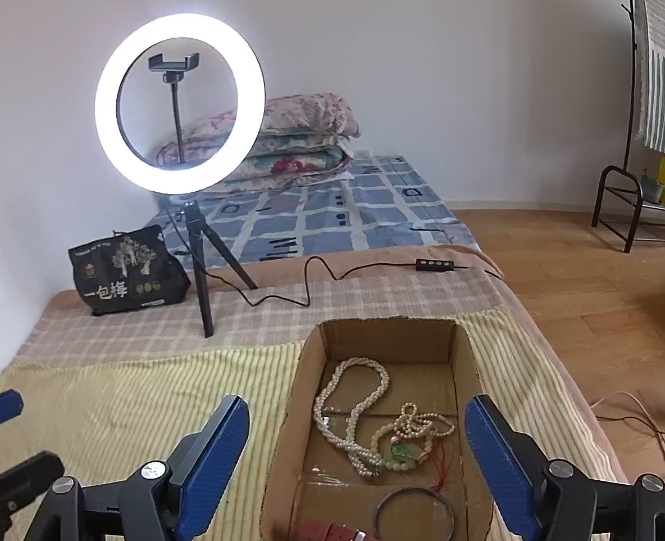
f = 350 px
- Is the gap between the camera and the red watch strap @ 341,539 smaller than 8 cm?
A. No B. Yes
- A
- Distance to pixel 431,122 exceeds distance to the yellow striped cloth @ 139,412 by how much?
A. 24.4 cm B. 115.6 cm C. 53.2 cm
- B
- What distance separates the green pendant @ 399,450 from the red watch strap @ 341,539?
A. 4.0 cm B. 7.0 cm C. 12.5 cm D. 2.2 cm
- C
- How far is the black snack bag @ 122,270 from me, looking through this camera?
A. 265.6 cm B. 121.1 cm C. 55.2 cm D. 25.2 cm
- C
